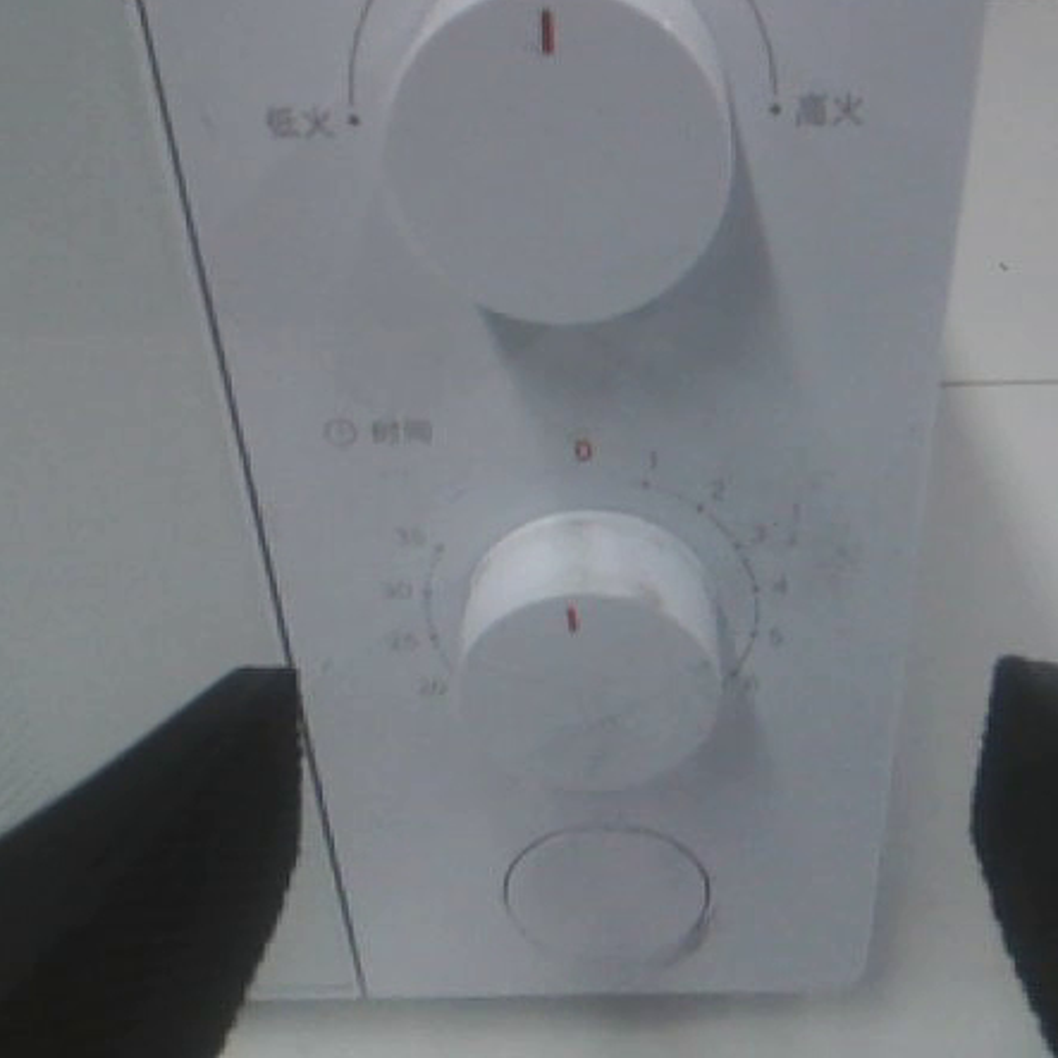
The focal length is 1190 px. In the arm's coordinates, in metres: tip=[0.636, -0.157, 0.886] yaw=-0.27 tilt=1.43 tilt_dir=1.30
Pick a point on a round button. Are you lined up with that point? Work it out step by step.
Round button: at (605, 894)
Where the gripper would land if lowered straight down: below the picture
Error right in the picture ≈ -0.005 m
Error up in the picture ≈ 0.052 m
Picture right, in the arm's axes = (cos(yaw), sin(yaw)) = (cos(-0.27), sin(-0.27)) = (0.964, -0.267)
Picture up, in the arm's axes = (-sin(yaw), cos(yaw)) = (0.267, 0.964)
Move = error right × picture right + error up × picture up = -0.005 × (0.964, -0.267) + 0.052 × (0.267, 0.964) = (0.009, 0.051) m
Goal = tip + move = (0.636, -0.157) + (0.009, 0.051) = (0.645, -0.106) m
Distance to move = √(0.009² + 0.051²) = 0.052 m
Lined up (within 0.02 m)? 0.052 ≥ 0.02, so no
